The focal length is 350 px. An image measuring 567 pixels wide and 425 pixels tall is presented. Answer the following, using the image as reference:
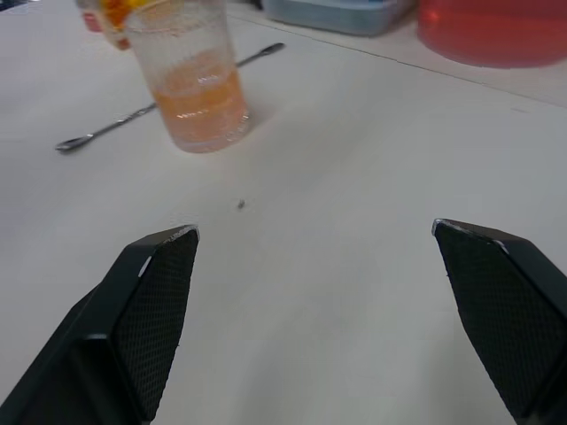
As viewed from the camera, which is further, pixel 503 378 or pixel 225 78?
pixel 225 78

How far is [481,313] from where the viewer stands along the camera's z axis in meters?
0.079

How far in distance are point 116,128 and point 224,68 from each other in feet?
0.441

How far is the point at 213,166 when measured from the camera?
27.0cm

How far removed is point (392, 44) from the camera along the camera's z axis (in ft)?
1.213

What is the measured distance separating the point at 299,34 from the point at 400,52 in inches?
4.95

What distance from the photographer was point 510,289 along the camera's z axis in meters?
0.068

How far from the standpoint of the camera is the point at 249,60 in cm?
38.3

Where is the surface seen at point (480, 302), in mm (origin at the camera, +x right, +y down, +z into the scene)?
(45, 21, 80)

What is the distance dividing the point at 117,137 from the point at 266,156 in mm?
141

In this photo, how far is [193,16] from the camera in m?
0.253

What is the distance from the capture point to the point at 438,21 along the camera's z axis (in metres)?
0.321

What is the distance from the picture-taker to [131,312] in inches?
2.42

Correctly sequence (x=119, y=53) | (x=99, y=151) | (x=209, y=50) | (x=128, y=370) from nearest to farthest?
(x=128, y=370), (x=209, y=50), (x=99, y=151), (x=119, y=53)

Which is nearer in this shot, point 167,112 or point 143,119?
point 167,112

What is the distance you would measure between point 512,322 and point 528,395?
0.043 feet

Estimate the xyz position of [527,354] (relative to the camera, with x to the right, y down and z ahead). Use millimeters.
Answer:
(46, 27, 65)

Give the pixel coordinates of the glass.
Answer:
[200, 88]
